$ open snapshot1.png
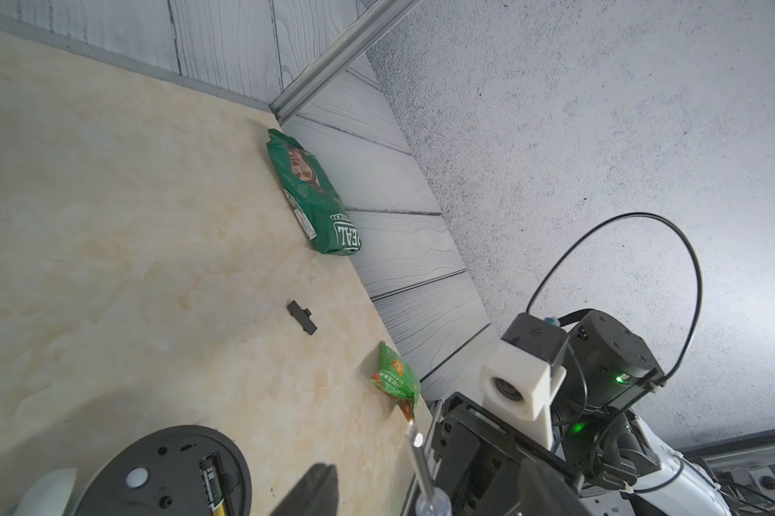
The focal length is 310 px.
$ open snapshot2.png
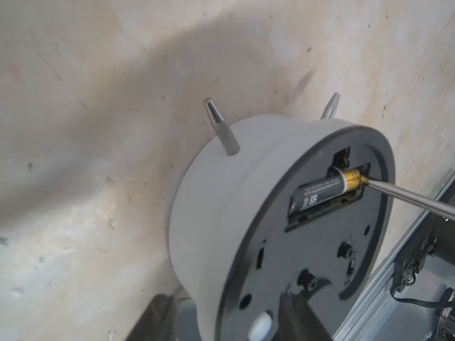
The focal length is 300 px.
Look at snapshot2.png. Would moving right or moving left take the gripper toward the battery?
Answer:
right
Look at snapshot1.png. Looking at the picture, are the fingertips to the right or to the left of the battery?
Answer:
right
